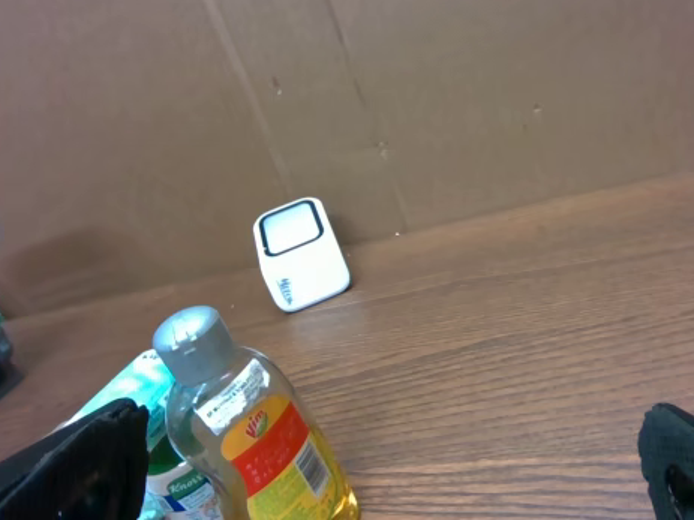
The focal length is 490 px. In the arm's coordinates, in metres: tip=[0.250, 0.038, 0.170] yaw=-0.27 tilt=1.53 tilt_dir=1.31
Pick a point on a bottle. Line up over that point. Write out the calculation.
Bottle: pixel (240, 424)
Where the gripper would land: below the image
Gap right in the image ≈ -0.105 m
Gap up in the image ≈ 0.094 m
Image right, in the arm's axes = (cos(yaw), sin(yaw)) = (cos(-0.27), sin(-0.27)) = (0.964, -0.267)
Image up, in the arm's axes = (-sin(yaw), cos(yaw)) = (0.267, 0.964)
Move = gap right * image right + gap up * image up = -0.105 * (0.964, -0.267) + 0.094 * (0.267, 0.964) = (-0.076, 0.119) m
New position = tip + move = (0.250, 0.038) + (-0.076, 0.119) = (0.174, 0.157) m
Distance to move = sqrt((-0.076)^2 + 0.119^2) = 0.141 m
Lined up before moving (within 0.02 m)? 0.141 >= 0.02, so no
